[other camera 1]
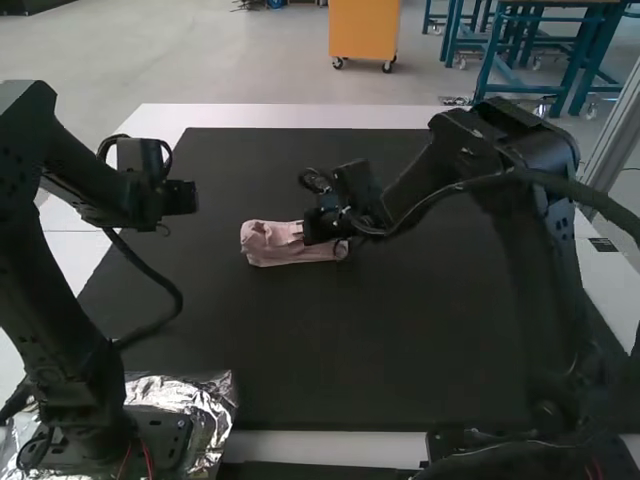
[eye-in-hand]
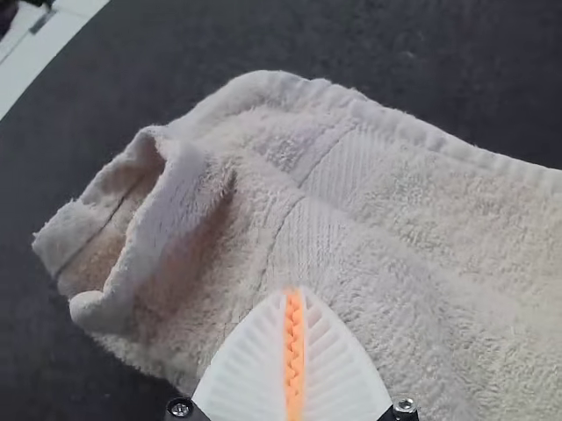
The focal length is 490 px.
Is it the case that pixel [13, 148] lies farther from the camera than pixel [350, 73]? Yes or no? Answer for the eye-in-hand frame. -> Yes.
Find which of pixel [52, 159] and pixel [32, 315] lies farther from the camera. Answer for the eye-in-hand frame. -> pixel [52, 159]
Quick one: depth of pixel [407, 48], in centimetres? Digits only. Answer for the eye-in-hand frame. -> 22.6
